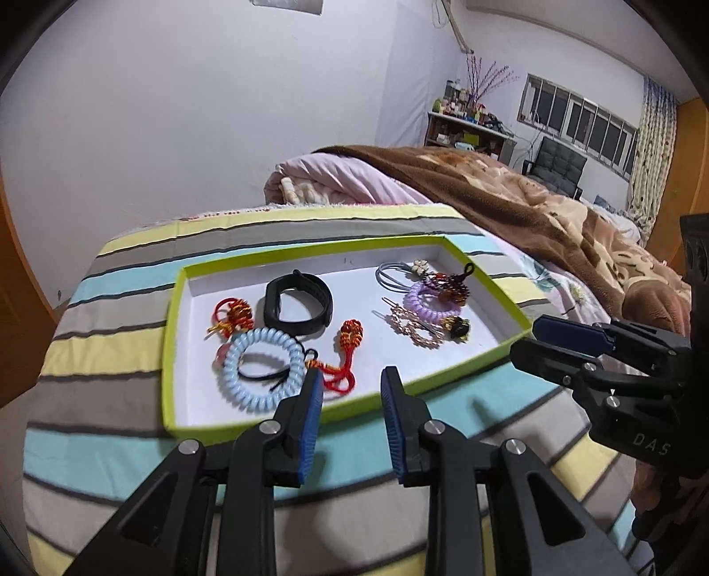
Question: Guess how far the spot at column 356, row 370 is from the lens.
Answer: 0.188 m.

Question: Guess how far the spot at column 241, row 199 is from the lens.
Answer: 1.194 m.

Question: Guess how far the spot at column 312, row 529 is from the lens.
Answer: 0.109 m.

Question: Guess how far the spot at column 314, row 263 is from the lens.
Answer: 0.256 m.

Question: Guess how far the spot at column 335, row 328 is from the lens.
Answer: 0.215 m.

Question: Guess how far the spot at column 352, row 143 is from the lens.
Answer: 1.504 m.

